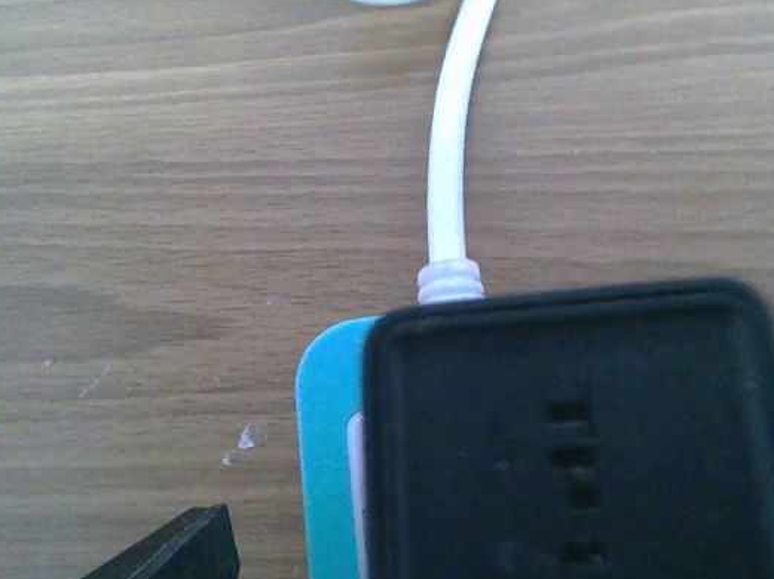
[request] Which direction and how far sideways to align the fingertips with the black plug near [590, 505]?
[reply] 0.009 m to the right
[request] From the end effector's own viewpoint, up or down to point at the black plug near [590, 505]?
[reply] Up
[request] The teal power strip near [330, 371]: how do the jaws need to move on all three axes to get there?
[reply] 0.016 m to the left, 0.030 m up, 0.004 m forward
